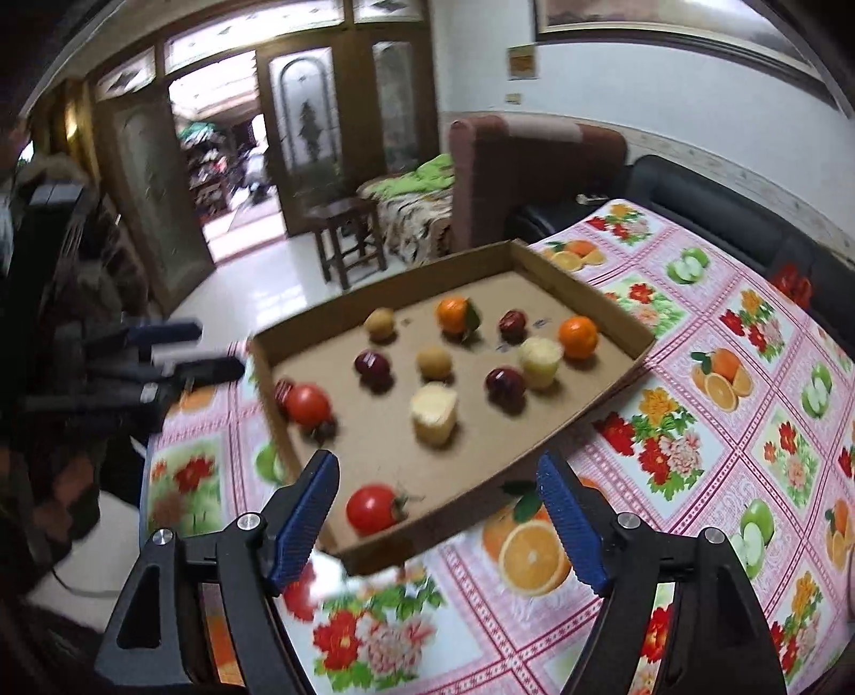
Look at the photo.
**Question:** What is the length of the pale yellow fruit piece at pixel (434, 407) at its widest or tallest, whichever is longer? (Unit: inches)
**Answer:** 1.7

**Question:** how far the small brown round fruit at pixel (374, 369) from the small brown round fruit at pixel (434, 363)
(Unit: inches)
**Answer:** 1.8

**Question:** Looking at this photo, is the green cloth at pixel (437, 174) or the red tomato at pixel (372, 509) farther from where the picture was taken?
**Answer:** green cloth

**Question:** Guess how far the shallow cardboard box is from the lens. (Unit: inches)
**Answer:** 11.7

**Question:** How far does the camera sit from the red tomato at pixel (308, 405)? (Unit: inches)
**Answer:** 8.6

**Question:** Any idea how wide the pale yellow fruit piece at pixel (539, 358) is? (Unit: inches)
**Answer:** 1.2

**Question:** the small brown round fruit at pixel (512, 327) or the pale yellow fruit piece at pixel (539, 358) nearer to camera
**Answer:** pale yellow fruit piece

